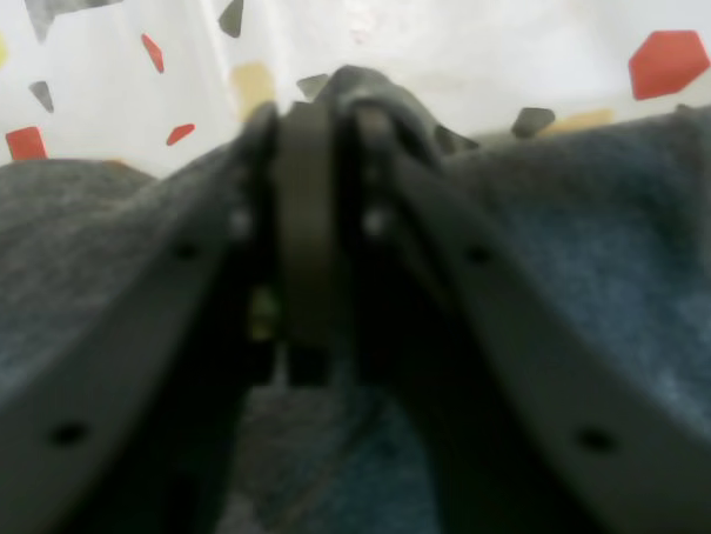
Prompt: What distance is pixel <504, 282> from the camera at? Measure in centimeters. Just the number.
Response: 8.0

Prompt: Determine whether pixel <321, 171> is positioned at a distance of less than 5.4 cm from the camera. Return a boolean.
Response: false

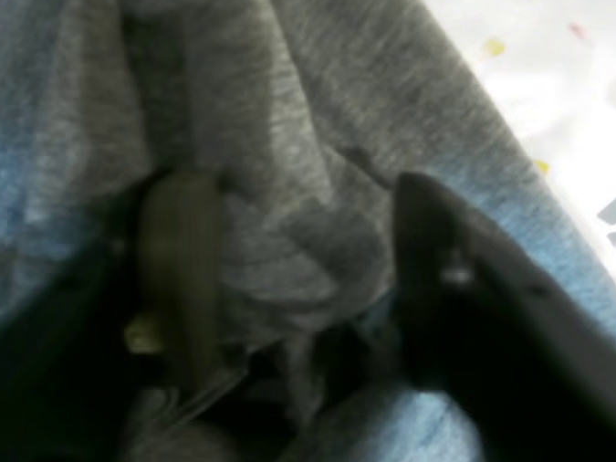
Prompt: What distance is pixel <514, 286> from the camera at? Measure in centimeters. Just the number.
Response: 7.7

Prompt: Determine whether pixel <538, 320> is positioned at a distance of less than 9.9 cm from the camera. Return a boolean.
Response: true

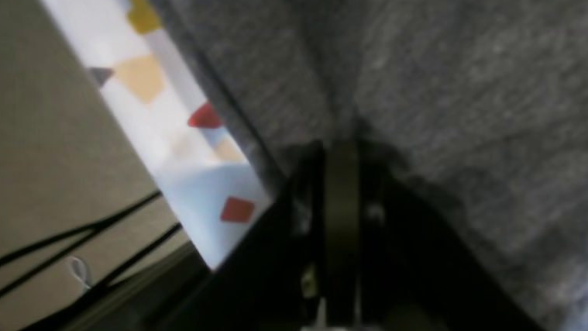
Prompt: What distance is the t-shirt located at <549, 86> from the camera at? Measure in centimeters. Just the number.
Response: 8.9

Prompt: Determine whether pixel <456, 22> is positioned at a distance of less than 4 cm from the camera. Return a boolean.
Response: false

